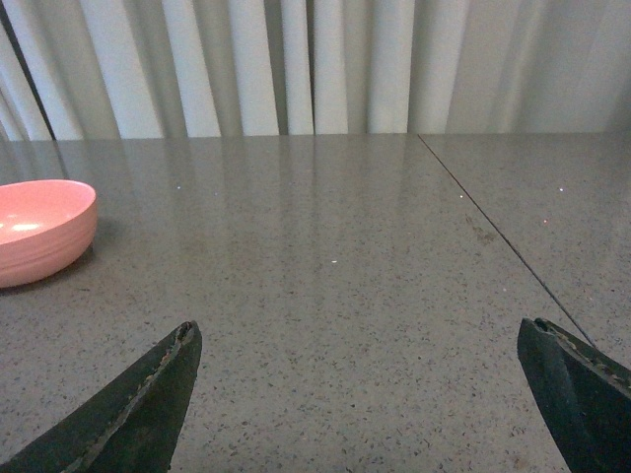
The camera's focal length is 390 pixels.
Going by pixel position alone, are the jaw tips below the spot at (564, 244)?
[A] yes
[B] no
A
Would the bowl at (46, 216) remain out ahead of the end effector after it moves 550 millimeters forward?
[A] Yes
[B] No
B
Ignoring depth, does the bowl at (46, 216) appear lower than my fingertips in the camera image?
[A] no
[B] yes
A
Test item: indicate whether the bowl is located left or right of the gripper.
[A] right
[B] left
B
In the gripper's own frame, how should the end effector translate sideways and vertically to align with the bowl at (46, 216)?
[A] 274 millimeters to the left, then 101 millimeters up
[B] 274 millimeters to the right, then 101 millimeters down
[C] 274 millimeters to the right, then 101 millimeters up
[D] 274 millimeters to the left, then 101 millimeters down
D
